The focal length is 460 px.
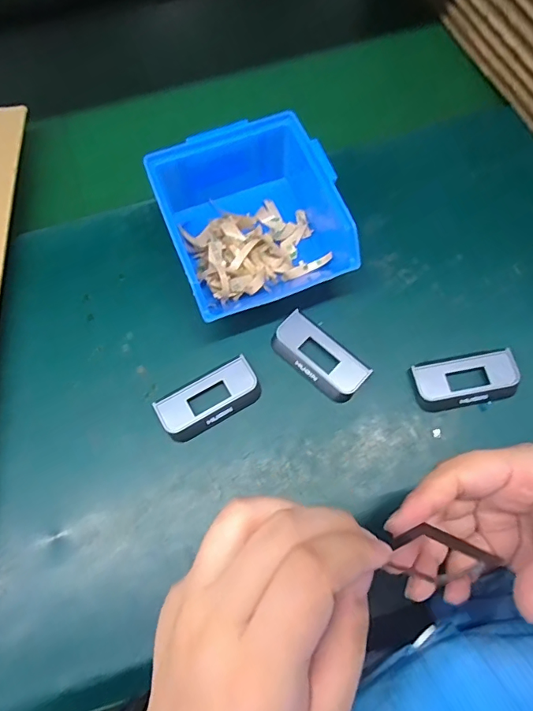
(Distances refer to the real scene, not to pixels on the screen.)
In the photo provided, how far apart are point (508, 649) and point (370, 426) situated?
5.91 inches

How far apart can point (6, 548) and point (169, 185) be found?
0.285 metres

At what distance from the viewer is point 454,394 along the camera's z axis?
1.089 ft

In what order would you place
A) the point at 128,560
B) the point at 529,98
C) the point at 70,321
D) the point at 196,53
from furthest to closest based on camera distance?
the point at 196,53 > the point at 529,98 > the point at 70,321 > the point at 128,560

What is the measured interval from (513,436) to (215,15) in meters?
0.723

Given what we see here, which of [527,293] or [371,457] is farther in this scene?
[527,293]

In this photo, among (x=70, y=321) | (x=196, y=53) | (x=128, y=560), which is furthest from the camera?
(x=196, y=53)

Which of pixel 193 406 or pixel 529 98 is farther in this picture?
pixel 529 98

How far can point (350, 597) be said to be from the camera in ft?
0.597

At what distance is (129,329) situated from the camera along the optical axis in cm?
35.6

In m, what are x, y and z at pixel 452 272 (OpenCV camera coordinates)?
(0.151, -0.068, 0.373)

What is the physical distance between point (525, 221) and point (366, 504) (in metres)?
0.273

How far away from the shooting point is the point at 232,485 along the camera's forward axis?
0.320m

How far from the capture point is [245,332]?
0.358 metres

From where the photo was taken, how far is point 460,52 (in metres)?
0.476

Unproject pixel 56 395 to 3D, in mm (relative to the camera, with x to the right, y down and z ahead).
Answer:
(-155, 29, 338)

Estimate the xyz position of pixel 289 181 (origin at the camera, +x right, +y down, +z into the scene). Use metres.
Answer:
(0.020, -0.152, 0.400)

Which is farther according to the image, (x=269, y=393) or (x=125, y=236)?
(x=125, y=236)

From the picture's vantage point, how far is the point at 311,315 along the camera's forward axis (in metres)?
0.358

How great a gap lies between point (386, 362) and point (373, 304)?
4.9 centimetres

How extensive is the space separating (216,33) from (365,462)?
0.708m

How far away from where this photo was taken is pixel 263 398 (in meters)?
0.340

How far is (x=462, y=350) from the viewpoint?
1.151ft
